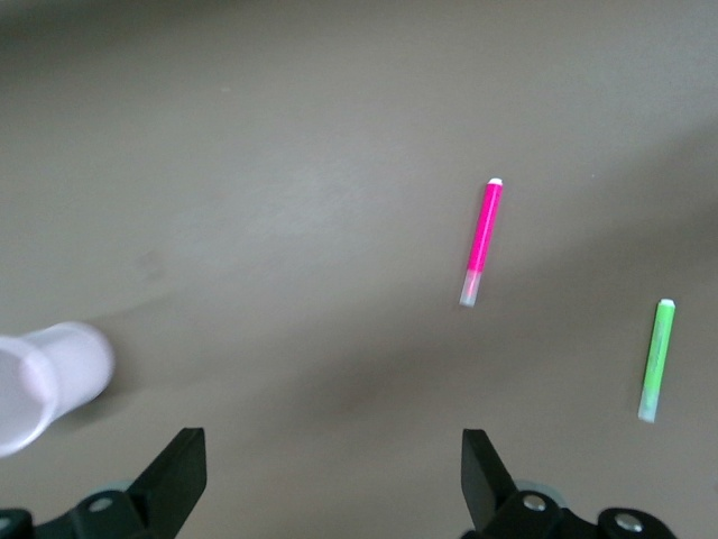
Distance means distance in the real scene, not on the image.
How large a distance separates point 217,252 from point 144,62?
0.639 feet

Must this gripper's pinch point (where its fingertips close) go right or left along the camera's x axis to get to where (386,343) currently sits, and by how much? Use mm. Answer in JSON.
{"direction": "right", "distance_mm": 35}

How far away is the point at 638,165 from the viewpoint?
1.497 feet

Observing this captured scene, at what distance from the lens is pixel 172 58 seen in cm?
41.7

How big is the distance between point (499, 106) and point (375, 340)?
0.272 m

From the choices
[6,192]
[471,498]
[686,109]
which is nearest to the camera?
[471,498]

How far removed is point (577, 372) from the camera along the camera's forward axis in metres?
0.463

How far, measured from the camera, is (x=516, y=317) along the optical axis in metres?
0.455

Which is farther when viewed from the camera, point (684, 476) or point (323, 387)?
point (684, 476)

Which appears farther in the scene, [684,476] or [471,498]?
[684,476]

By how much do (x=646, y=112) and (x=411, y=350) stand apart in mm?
353

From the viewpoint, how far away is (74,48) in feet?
1.347

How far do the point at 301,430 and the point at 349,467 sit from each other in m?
0.064

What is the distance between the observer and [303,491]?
1.469ft

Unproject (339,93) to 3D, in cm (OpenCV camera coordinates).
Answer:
(-2.3, -17.9, 43.0)

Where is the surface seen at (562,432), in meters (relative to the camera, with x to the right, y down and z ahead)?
(0.216, 0.171, 0.465)

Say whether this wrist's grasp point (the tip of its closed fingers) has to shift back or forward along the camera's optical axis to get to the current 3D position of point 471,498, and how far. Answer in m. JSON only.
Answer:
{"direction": "back", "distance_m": 0.028}

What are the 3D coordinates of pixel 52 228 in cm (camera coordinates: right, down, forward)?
(-30.0, -4.4, 41.7)

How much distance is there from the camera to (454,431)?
1.498ft

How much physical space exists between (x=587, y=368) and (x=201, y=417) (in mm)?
407

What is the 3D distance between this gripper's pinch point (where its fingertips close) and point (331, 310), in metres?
0.279

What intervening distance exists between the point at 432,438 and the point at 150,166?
39.5 centimetres

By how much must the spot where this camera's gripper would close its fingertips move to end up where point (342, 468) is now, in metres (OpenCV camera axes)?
(-0.010, 0.139, 0.285)

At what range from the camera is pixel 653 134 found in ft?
1.496

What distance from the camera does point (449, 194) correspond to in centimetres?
44.4

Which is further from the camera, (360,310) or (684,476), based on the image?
(684,476)

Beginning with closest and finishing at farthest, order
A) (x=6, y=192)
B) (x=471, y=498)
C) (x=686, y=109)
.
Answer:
(x=471, y=498) → (x=6, y=192) → (x=686, y=109)
